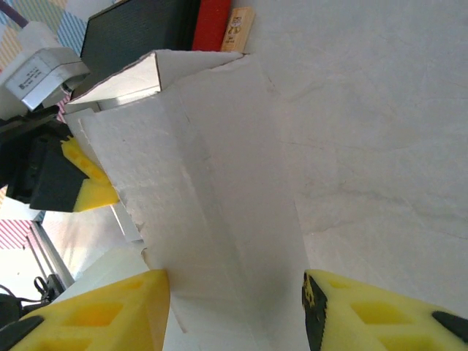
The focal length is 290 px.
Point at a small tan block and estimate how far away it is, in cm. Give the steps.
Location: (239, 20)
Opposite edges: (226, 26), (250, 33)
Size in pixels = √((250 - 226)² + (33 - 26)²) = 25 px
Actual size ≈ 3.4 cm
Distance from the camera = focal length × actual size / size in pixels = 290 × 3.4 / 25 = 39.4 cm
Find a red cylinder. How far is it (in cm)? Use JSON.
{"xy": [211, 14], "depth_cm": 37.2}
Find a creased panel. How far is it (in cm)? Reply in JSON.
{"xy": [211, 191], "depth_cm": 7.5}
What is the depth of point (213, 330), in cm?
9.7
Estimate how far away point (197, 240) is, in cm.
8.1
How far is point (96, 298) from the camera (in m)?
0.07
